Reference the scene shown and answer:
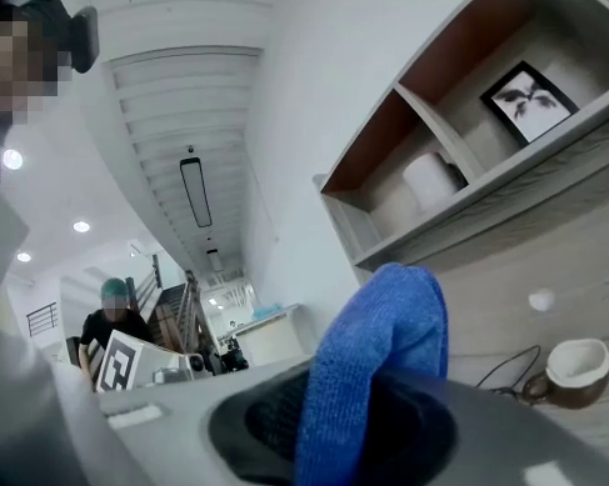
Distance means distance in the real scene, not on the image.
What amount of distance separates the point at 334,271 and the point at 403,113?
70.3cm

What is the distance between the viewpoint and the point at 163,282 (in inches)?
154.22

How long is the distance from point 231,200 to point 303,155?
2353 millimetres

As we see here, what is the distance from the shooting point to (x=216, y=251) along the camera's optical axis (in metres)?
3.85

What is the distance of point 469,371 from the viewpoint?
0.824ft

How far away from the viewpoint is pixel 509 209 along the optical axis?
20.4cm

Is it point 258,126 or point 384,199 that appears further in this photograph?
point 258,126

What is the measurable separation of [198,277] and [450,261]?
500.2 cm

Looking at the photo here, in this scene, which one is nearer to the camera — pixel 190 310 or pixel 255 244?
pixel 255 244

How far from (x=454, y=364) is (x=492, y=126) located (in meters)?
0.53

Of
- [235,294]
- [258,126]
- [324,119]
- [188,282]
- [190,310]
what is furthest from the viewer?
[235,294]

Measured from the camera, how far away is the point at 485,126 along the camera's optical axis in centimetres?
22.2

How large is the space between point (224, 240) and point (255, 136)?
2768 millimetres

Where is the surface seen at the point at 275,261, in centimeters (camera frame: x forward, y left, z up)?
(179.7, 27.5, -17.5)

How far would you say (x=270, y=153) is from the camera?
4.333 feet

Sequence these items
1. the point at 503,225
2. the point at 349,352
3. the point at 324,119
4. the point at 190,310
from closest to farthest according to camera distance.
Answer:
the point at 349,352 → the point at 503,225 → the point at 324,119 → the point at 190,310

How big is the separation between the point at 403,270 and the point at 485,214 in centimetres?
31.4

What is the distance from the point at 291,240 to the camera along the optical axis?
1298mm

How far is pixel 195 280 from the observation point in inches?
161.64

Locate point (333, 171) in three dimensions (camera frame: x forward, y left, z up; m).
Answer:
(0.434, -0.064, 0.170)

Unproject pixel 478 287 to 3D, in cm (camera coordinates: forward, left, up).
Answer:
(28.3, -35.8, -8.7)

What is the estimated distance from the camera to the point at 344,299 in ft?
2.80

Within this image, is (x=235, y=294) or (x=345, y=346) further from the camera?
(x=235, y=294)
